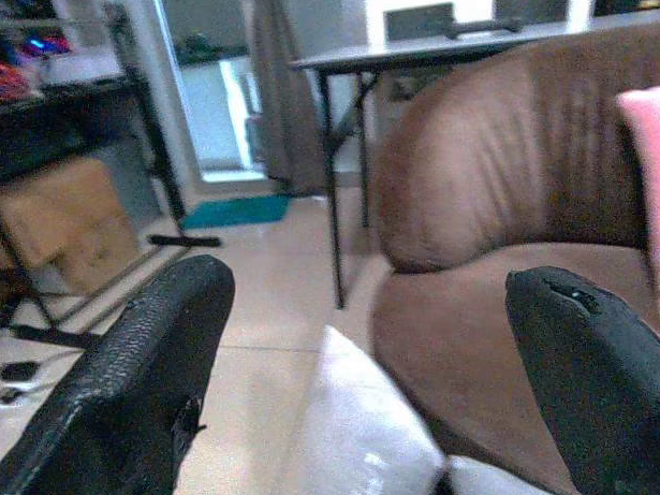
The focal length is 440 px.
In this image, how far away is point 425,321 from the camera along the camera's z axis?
2.128 feet

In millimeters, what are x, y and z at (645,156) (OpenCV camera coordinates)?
(471, -136, 642)

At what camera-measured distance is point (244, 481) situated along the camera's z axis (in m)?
0.881

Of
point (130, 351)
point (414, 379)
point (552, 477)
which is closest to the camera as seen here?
point (130, 351)

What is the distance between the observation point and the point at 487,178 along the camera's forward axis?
78.0 cm

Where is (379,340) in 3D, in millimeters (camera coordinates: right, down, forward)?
(79, 147, 684)

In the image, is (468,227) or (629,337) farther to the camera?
(468,227)

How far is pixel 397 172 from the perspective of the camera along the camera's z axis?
0.735m

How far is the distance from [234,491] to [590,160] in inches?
36.15

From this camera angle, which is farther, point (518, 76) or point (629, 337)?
point (518, 76)

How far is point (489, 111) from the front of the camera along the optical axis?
782 mm

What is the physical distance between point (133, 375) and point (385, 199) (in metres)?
0.705

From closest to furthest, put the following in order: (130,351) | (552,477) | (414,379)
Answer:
(130,351) < (552,477) < (414,379)

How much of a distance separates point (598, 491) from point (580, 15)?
1.713m

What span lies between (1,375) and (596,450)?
1.475 m

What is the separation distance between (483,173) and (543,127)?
0.144 metres

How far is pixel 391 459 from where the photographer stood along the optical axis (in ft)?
1.594

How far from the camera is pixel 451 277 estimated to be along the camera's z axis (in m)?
0.745

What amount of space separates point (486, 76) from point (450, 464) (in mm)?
660

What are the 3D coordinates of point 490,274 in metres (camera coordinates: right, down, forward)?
(0.274, 0.046, 0.735)

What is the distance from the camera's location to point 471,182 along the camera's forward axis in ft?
2.510

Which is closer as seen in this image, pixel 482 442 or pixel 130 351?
pixel 130 351

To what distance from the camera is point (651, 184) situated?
62.2 centimetres
